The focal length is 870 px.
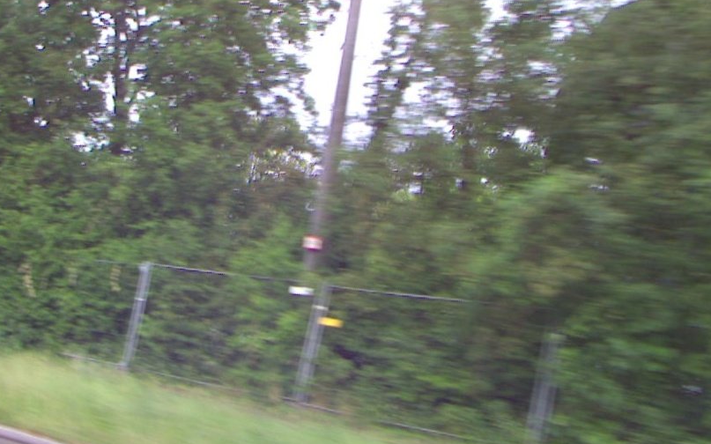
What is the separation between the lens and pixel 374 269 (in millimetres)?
13317

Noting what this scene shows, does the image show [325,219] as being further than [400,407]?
Yes

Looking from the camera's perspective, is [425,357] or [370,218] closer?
[425,357]

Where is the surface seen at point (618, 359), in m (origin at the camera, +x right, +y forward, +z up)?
(3.06, 10.86, -1.59)

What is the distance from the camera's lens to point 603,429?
1112cm

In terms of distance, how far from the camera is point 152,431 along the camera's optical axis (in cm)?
838

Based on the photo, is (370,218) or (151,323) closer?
(151,323)

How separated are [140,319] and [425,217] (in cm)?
516

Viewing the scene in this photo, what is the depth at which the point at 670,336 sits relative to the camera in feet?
37.8

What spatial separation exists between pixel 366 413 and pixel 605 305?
3.47m

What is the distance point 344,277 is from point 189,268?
3492 mm

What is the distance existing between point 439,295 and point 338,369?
2.03 m

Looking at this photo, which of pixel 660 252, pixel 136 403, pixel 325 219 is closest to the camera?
pixel 136 403

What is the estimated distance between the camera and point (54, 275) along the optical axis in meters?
16.1

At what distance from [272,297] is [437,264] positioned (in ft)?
8.91

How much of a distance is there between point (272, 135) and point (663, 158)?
8.21m

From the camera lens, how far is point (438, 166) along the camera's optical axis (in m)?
14.2

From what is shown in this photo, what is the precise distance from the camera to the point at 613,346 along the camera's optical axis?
1090cm

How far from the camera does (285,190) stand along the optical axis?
15.6m

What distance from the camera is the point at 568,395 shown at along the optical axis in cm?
1091

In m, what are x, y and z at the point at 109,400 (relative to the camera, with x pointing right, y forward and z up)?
(-2.70, 9.21, -1.88)

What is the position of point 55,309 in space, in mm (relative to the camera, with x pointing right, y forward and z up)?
(-5751, 15984, -1584)

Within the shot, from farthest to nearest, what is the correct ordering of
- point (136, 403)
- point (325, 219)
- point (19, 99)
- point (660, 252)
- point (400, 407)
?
1. point (19, 99)
2. point (325, 219)
3. point (400, 407)
4. point (660, 252)
5. point (136, 403)
